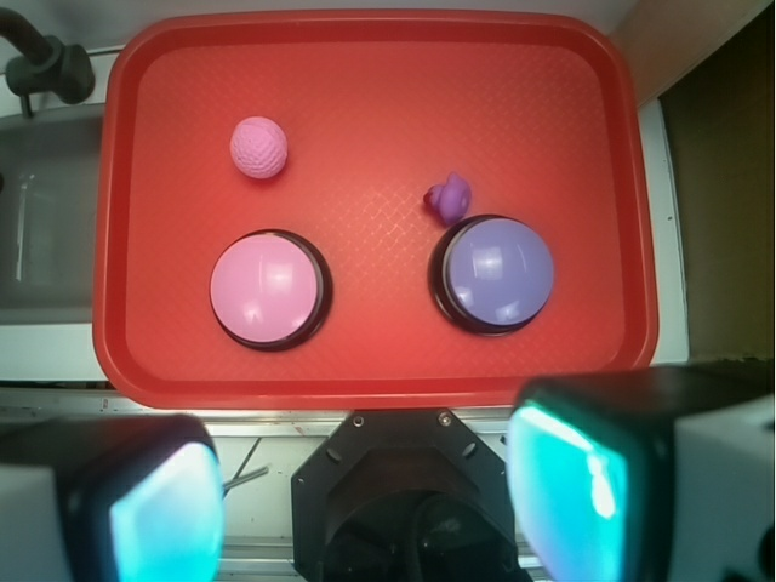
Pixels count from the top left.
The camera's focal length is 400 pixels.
[request] How broad is the purple button at pixel (495, 270)?
[reply] 2.9 inches.
[request] Where along the depth axis is the purple button at pixel (495, 270), counting from the camera?
[reply] 10.3 inches.
